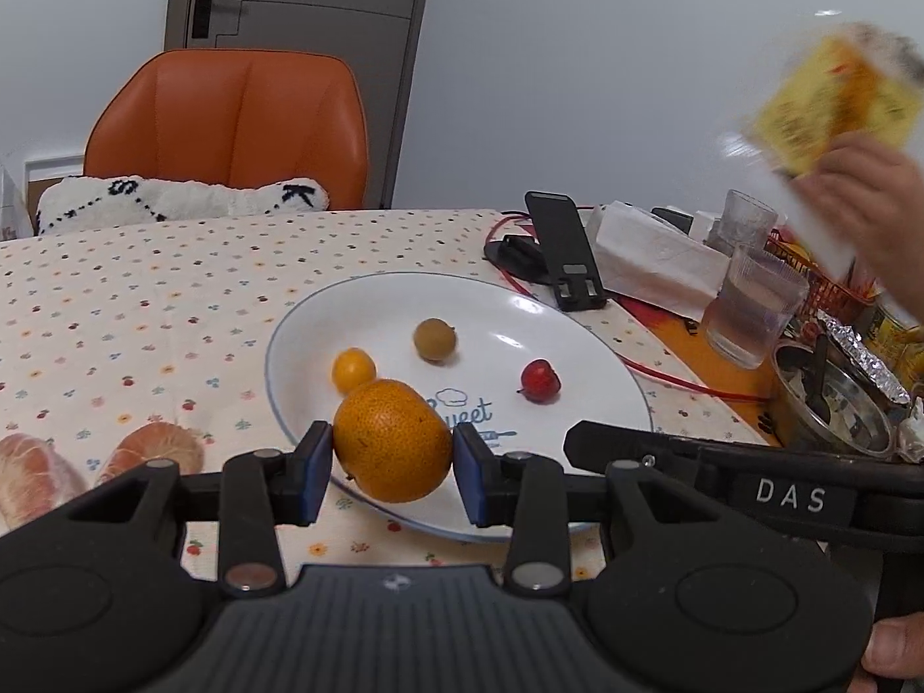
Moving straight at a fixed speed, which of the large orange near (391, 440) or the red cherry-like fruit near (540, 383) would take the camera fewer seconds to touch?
the large orange
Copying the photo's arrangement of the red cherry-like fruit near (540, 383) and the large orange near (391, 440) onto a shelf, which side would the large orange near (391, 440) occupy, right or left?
left
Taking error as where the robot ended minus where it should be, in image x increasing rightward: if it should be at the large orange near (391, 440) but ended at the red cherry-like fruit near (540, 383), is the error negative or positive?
positive
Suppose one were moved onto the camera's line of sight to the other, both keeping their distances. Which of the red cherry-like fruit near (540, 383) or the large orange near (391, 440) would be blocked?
the red cherry-like fruit
